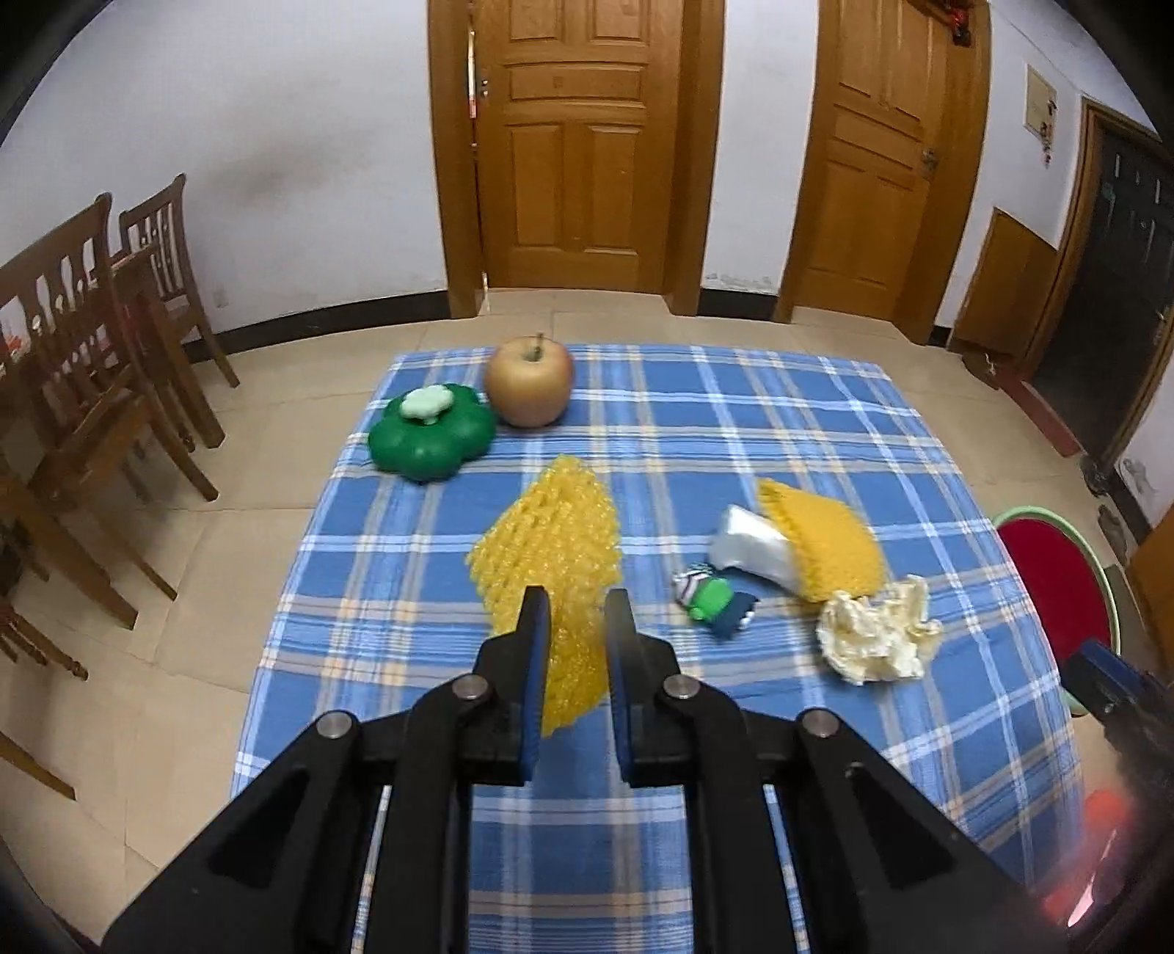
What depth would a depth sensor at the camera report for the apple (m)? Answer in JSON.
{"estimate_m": 0.306}

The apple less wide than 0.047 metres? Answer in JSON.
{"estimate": false}

